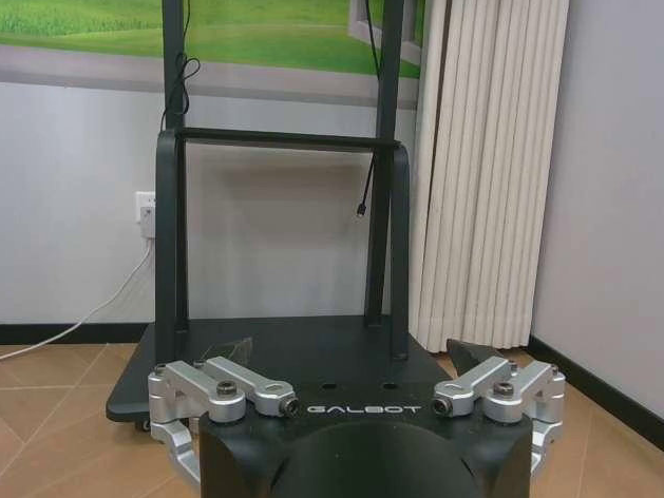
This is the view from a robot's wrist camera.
The spot at pixel column 124, row 338 is at a depth of 1.188 m.
Along the camera's viewing axis, the spot at pixel column 27, row 346 is 1.131 m out.
distance from the spot at pixel column 575, row 356 to the spot at pixel column 145, row 195 is roughly 1.234 m
The camera sees the spot at pixel column 528, row 241 at a depth of 1.173 m.
The segment joining the spot at pixel column 528, row 241 and the spot at pixel column 224, row 89 has a length of 0.941 m.
In this image, the depth of the spot at pixel column 575, row 356 is roughly 1.091 m.
